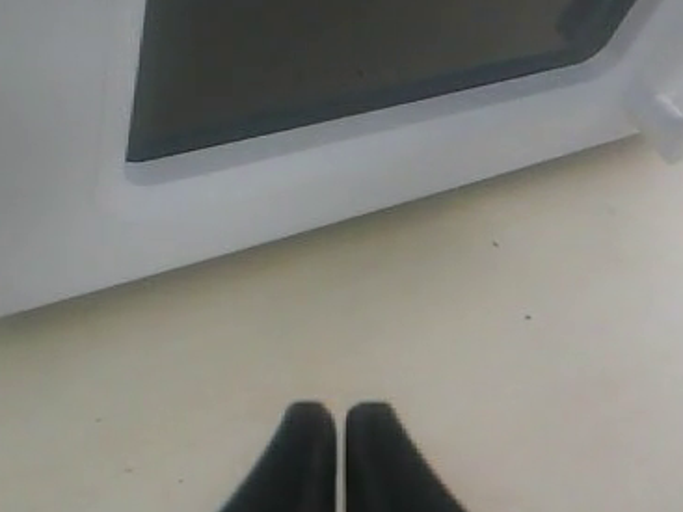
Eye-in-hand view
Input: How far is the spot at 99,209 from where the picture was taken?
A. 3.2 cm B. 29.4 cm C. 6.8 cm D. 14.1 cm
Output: B. 29.4 cm
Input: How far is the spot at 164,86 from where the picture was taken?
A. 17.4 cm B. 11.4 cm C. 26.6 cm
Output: C. 26.6 cm
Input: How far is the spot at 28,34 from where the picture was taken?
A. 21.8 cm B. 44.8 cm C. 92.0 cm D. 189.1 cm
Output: A. 21.8 cm
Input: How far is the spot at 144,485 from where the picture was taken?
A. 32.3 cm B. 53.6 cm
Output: A. 32.3 cm
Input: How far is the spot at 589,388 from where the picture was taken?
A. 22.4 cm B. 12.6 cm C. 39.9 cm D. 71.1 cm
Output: C. 39.9 cm
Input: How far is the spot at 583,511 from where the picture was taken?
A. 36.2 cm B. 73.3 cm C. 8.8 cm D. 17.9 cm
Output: A. 36.2 cm
